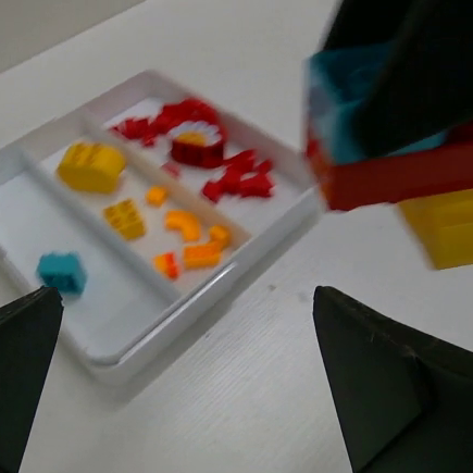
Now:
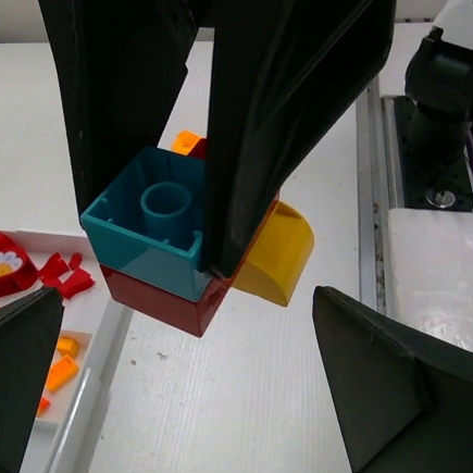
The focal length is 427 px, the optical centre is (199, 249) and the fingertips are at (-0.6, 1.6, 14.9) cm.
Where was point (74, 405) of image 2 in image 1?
[201, 289]
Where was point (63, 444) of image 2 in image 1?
[172, 319]
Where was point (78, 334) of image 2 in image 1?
[238, 229]
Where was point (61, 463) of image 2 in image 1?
[160, 335]
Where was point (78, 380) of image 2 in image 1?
[216, 270]
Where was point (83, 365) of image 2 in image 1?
[227, 259]
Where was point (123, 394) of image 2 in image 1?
[247, 309]
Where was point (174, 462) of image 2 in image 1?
[264, 400]
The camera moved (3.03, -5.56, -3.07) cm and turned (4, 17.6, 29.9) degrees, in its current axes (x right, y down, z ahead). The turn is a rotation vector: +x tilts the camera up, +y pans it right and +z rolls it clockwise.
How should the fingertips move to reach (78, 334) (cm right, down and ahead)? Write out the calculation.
Match in image 1: (238, 229)
Lens distortion: small
With the camera's turn undone = (238, 229) rotated by (-4, -17.6, -29.9) degrees = (103, 275)
Disparity in y = 275 − 334 = -59 px
Pixels from centre = 275 − 249 = 26 px
Depth = (focal length × move down − pixels from centre × move ahead) ÷ disparity = (427 × (-5.56) − 26 × (-3.07)) ÷ (-59) = (-2374.12 − (-79.82)) ÷ (-59) = -2294.3 ÷ (-59) = 38.9 cm
Right of the camera = (x − centre x) × depth ÷ focal length = (78 − 199) × 38.9 ÷ 427 = -11.0 cm
Down from the camera = (y − centre y) × depth ÷ focal length = (334 − 249) × 38.9 ÷ 427 = 7.7 cm
From the fingertips = (right, down, depth) − fingertips = (-11.0, 7.7, 38.9) − (-0.6, 1.6, 14.9) = (-10.4, 6.1, 24.0) cm
Between the fingers? no
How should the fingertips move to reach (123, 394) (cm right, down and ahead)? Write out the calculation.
Match in image 1: (247, 309)
Lens distortion: small
With the camera's turn undone = (247, 309) rotated by (-4, -17.6, -29.9) degrees = (152, 340)
Disparity in y = 340 − 394 = -54 px
Pixels from centre = 340 − 249 = 91 px
Depth = (focal length × move down − pixels from centre × move ahead) ÷ disparity = (427 × (-5.56) − 91 × (-3.07)) ÷ (-54) = (-2374.12 − (-279.37)) ÷ (-54) = -2094.75 ÷ (-54) = 38.8 cm
Right of the camera = (x − centre x) × depth ÷ focal length = (123 − 199) × 38.8 ÷ 427 = -6.9 cm
Down from the camera = (y − centre y) × depth ÷ focal length = (394 − 249) × 38.8 ÷ 427 = 13.2 cm
From the fingertips = (right, down, depth) − fingertips = (-6.9, 13.2, 38.8) − (-0.6, 1.6, 14.9) = (-6.3, 11.6, 23.9) cm
Between the fingers? no
